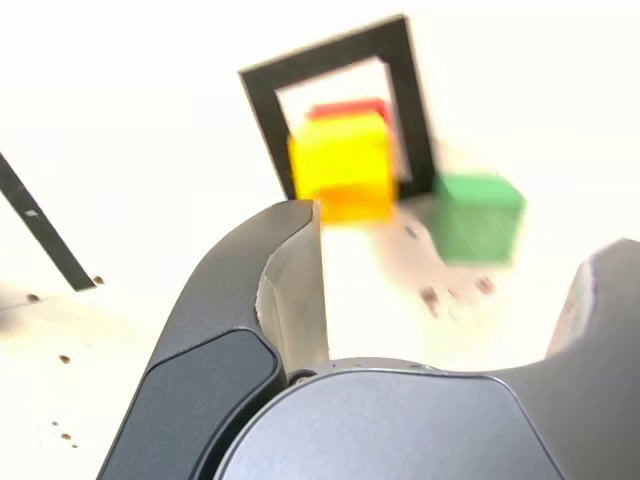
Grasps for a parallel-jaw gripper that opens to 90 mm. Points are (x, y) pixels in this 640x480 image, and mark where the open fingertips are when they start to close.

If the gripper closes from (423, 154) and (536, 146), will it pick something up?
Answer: No

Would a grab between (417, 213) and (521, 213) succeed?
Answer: Yes

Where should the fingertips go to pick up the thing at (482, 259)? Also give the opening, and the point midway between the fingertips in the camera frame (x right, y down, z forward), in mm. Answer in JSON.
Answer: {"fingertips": [[408, 212], [531, 214]], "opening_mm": 76, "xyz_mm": [95, -17, 243]}

